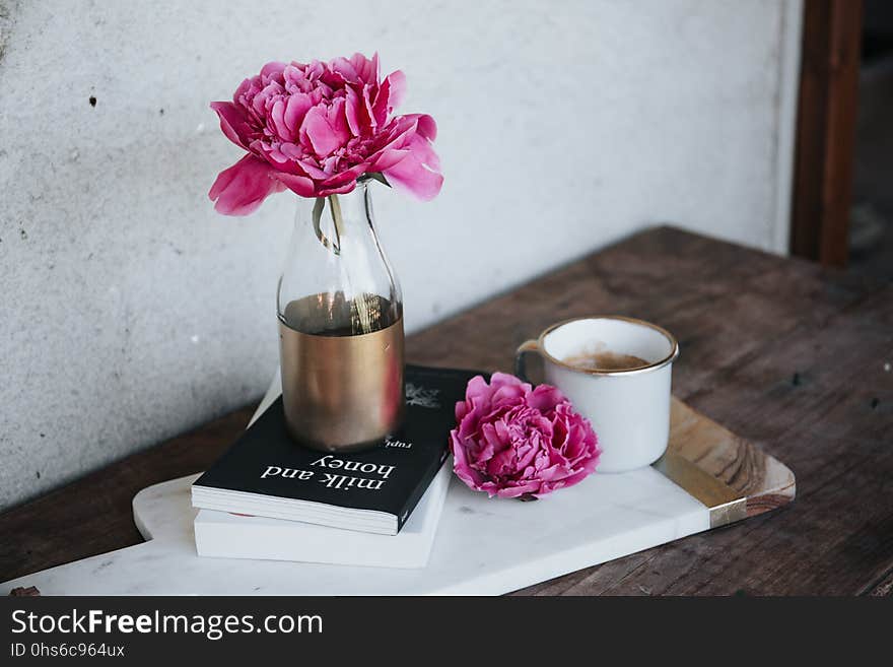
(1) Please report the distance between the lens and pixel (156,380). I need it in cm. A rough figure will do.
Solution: 112 centimetres
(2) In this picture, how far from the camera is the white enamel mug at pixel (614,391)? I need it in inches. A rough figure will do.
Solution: 40 inches
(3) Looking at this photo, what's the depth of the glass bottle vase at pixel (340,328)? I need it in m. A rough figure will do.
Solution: 0.96 metres
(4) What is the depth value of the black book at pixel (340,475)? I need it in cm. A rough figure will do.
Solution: 96 centimetres
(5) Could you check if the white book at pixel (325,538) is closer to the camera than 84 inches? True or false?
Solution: True
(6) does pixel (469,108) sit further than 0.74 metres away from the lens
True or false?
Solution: True
